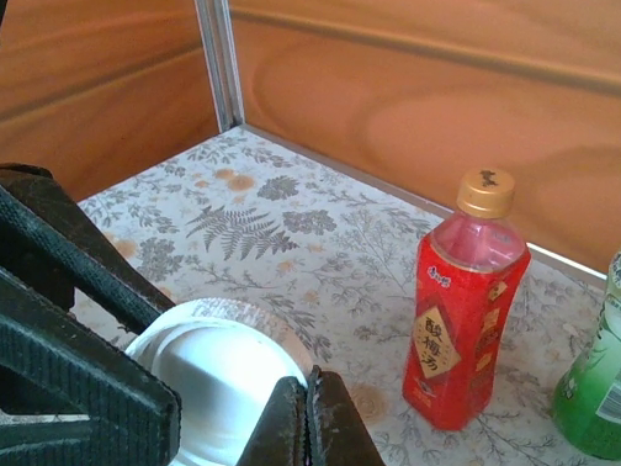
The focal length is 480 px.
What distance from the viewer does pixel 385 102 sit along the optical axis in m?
0.647

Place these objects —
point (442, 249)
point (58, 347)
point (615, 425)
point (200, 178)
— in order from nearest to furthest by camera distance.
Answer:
point (58, 347), point (442, 249), point (615, 425), point (200, 178)

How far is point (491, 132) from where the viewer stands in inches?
22.02

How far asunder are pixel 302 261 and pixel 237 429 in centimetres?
45.3

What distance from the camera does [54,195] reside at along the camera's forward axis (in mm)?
125

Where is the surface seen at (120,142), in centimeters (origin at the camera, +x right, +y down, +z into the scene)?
(-31.0, -14.7, 77.0)

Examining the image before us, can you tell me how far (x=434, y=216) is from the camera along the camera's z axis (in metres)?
0.608

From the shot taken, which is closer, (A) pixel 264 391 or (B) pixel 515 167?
(A) pixel 264 391

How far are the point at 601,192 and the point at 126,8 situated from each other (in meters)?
0.667

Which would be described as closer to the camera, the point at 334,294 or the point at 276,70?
the point at 334,294

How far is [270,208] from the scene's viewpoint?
641mm

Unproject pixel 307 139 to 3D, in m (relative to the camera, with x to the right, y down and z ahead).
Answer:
(-0.005, -0.153, 0.792)

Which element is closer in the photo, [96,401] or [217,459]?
[96,401]

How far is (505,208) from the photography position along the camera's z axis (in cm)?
27.1

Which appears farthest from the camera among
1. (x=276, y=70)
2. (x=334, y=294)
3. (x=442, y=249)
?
(x=276, y=70)

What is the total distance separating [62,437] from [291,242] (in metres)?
0.496

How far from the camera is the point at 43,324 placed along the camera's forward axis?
8.5 centimetres

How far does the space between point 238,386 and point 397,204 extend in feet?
1.815

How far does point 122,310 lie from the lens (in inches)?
4.25

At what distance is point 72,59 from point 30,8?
0.080m

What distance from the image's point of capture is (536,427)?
385 millimetres

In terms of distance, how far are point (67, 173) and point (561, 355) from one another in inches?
27.40

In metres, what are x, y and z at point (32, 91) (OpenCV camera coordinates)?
(-0.381, -0.193, 0.643)
